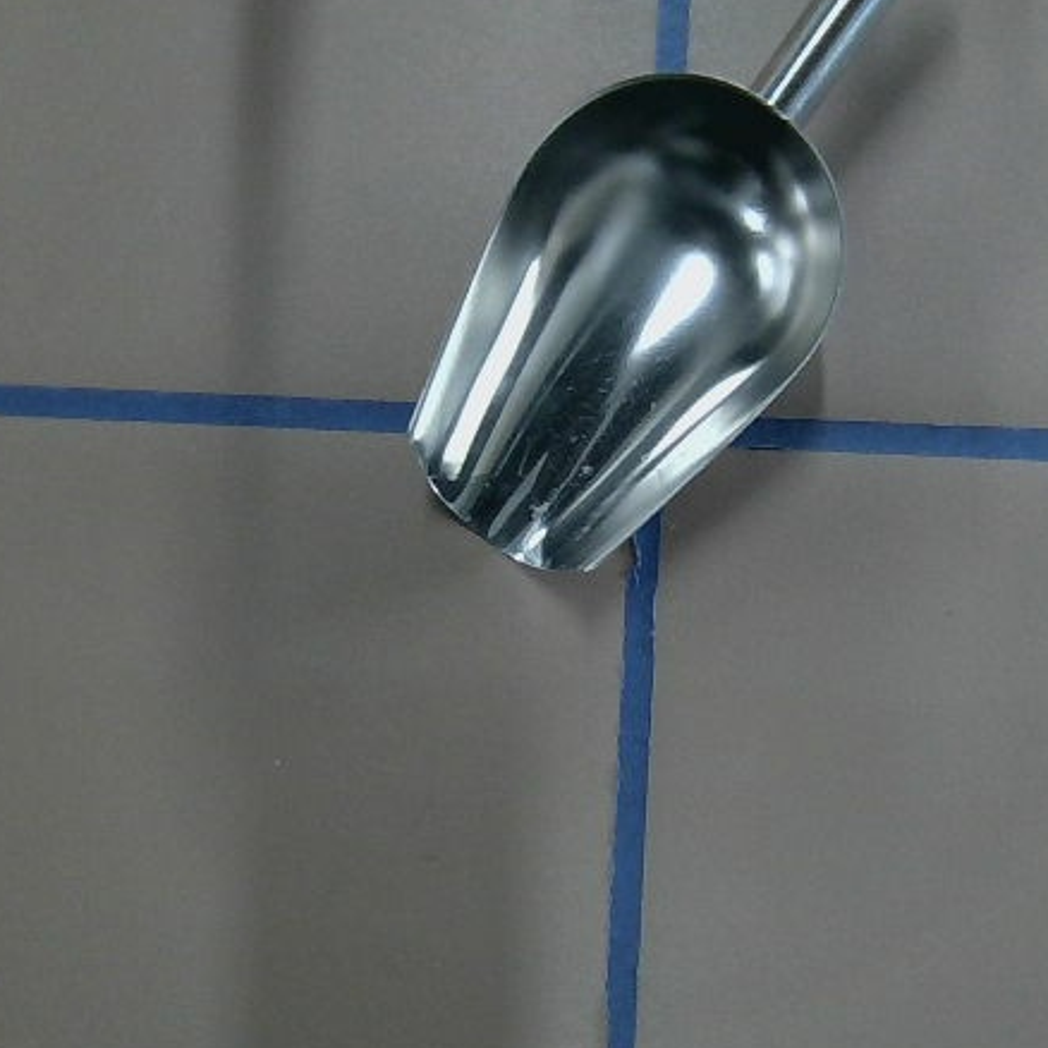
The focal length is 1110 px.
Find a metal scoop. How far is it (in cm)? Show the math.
Position in the image: (642, 326)
Edges: (513, 187), (824, 334)
Apparent size = √((824 - 513)² + (334 - 187)²) = 344 px
Physical size ≈ 9.9 cm
Distance from the camera = focal length · physical size / apparent size = 1110 · 9.9 / 344 = 31.9 cm
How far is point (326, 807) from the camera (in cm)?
35.2
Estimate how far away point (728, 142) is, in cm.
31.3
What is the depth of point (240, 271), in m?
0.357
